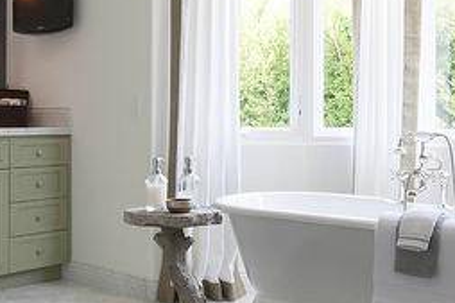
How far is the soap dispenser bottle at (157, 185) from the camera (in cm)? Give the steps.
Endpoints: (156, 155), (156, 208)
Physical size ~ 22.1 cm
Size in pixels = 208 - 155 = 53 px
Focal length ~ 720 px
Depth = focal length * physical size / size in pixels = 720 * 22.1 / 53 = 300.2 cm
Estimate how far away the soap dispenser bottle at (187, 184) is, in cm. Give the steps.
Endpoints: (194, 156), (187, 205)
Physical size ~ 20.8 cm
Size in pixels = sqrt((194 - 187)**2 + (205 - 156)**2) = 49 px
Depth = focal length * physical size / size in pixels = 720 * 20.8 / 49 = 305.6 cm
